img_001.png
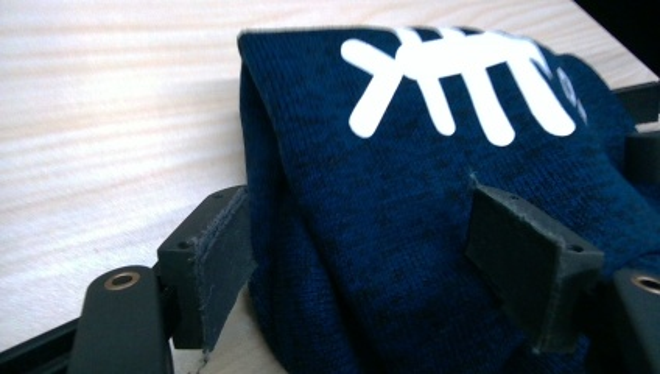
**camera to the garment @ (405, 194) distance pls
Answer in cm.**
9.5

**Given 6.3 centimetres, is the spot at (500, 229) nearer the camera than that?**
No

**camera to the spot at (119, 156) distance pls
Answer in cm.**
12.4

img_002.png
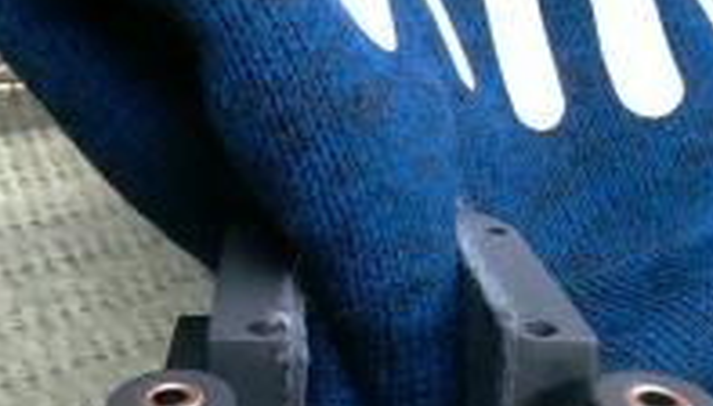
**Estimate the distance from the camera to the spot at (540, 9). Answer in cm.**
14.2

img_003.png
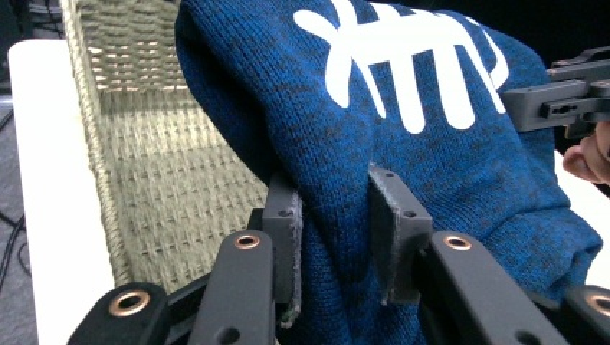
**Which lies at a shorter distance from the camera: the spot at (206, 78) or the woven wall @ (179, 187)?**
spot at (206, 78)

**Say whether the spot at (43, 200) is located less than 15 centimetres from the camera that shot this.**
No

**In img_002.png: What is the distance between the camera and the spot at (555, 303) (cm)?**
8.2

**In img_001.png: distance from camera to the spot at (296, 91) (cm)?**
9.6

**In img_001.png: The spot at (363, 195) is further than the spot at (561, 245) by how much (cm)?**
2.7

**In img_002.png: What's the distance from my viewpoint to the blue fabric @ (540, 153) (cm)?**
13.3

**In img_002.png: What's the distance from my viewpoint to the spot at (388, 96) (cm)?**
8.8

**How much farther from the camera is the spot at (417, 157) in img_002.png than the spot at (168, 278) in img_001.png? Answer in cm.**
2.4

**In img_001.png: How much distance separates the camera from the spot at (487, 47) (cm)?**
13.9

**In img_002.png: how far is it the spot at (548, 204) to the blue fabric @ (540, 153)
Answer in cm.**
0.9

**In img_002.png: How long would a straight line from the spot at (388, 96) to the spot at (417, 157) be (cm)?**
0.8

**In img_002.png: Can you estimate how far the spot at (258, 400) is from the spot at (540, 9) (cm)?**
9.5

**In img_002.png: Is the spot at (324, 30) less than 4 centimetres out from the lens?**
No

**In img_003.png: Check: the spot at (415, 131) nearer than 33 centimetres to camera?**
Yes

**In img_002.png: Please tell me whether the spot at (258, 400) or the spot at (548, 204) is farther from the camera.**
spot at (548, 204)

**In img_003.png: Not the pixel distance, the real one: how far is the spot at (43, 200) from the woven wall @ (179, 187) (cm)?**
10.4

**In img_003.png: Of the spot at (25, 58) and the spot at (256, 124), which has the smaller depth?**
spot at (256, 124)

